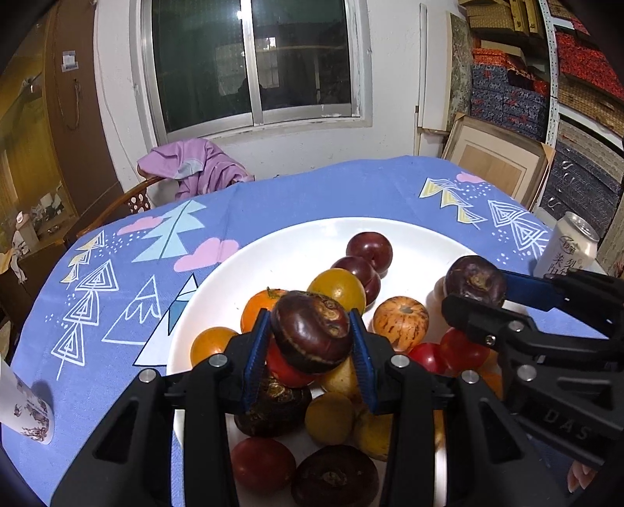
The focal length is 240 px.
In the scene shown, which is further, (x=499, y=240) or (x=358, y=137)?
(x=358, y=137)

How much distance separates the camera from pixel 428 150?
1.22 meters

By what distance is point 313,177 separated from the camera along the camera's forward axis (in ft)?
1.26

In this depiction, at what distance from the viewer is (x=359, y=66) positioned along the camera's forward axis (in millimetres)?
962

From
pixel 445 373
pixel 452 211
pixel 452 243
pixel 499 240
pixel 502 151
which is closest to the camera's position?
pixel 445 373

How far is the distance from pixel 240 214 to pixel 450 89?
4.768 feet

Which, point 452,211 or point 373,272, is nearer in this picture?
point 373,272

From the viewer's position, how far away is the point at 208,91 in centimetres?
94.8

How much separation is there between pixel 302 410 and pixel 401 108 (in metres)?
1.41

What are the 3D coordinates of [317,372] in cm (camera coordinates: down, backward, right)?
(4.8, -9.1, 0.4)

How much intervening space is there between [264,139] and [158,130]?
0.60 m

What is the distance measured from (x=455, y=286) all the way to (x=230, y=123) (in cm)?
129.0

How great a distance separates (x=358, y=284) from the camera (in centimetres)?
13.8

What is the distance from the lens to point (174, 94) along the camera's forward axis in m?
0.90

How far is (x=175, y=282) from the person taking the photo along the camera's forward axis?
224 millimetres

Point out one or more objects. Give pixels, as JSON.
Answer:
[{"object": "water chestnut", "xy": [312, 332]}]

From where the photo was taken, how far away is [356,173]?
392 mm

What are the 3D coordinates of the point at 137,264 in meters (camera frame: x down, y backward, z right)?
(0.009, -0.251, -0.220)
